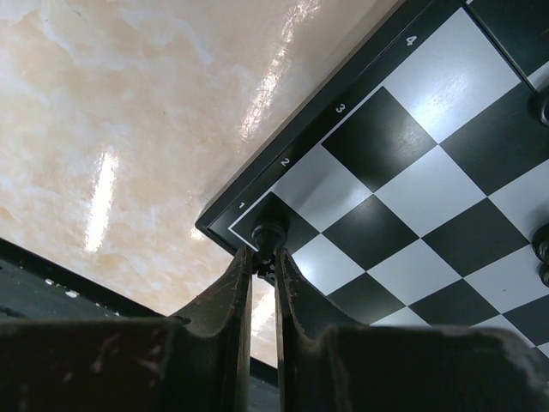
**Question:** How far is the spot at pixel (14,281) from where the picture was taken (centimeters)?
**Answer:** Somewhere near 25.4 centimeters.

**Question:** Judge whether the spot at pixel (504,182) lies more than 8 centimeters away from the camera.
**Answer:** Yep.

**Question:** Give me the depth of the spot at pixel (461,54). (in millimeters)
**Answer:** It's roughly 109 millimeters from the lens.

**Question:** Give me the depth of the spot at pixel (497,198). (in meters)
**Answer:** 0.133 meters.

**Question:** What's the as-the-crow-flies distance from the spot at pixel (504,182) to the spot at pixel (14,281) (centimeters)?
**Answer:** I get 32.2 centimeters.

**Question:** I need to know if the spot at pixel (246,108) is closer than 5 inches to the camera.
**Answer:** Nope.

